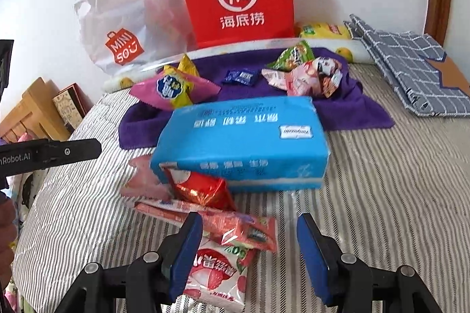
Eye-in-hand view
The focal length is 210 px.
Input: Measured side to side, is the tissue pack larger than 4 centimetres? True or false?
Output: True.
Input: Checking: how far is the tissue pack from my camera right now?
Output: 17.0 centimetres.
